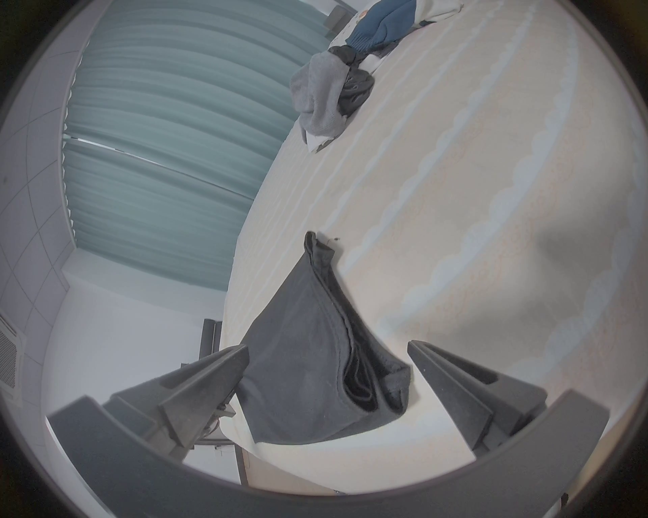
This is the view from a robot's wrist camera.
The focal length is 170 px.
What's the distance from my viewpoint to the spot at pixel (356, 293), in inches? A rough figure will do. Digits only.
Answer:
6
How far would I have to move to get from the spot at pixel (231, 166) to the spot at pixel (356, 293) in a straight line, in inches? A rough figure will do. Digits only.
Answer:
63
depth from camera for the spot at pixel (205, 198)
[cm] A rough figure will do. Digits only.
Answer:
141
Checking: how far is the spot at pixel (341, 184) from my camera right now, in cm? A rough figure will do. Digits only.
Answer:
24
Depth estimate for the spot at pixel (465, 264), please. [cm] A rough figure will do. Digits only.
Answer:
9
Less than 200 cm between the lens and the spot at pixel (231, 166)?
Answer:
yes
